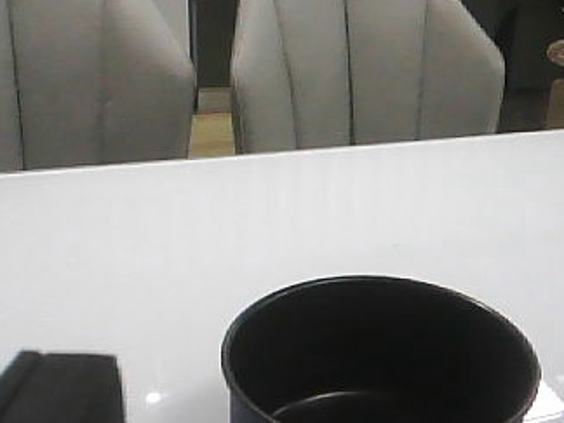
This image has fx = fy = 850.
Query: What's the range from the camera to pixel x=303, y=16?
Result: about 142.3 centimetres
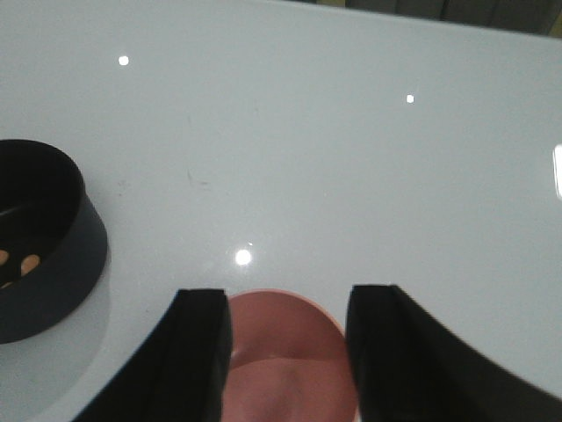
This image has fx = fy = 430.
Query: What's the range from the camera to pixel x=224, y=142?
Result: about 53.3 centimetres
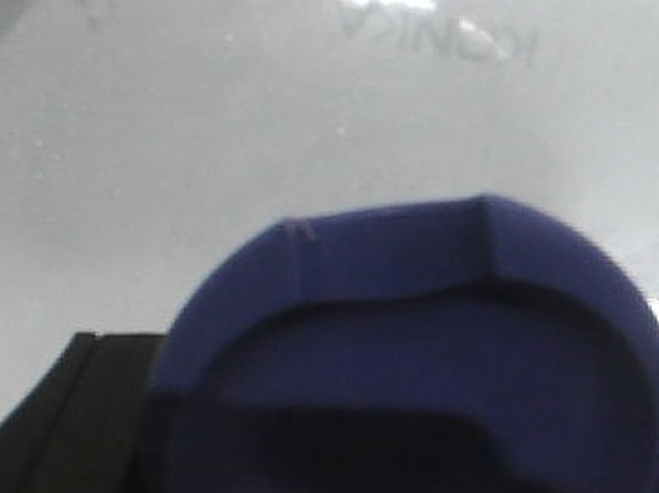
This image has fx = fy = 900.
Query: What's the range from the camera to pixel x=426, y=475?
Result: about 9.0 centimetres
